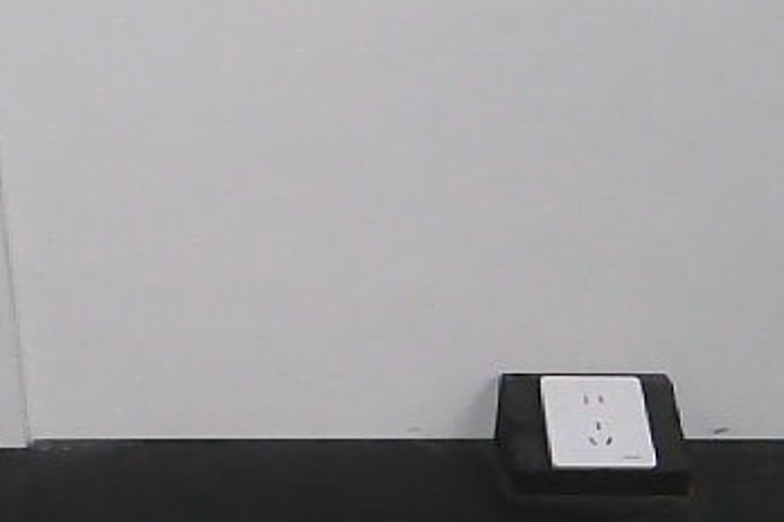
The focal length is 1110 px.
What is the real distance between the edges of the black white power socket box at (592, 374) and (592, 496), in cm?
10.6
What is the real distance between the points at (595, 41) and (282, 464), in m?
0.434
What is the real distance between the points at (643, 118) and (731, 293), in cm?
18.3
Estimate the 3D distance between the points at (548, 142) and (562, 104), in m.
0.032
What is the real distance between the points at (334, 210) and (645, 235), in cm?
26.0
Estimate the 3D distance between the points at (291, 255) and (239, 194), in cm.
6.9
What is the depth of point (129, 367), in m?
0.980
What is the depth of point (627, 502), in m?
0.920
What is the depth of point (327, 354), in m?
0.973
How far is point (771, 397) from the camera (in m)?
0.995
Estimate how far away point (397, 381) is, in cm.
98.3
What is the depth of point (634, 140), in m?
0.892
